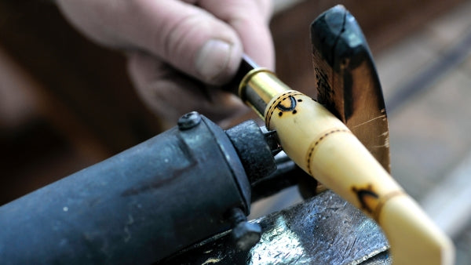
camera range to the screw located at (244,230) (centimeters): 26.0
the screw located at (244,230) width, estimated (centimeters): 1.0
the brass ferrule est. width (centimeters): 1.7
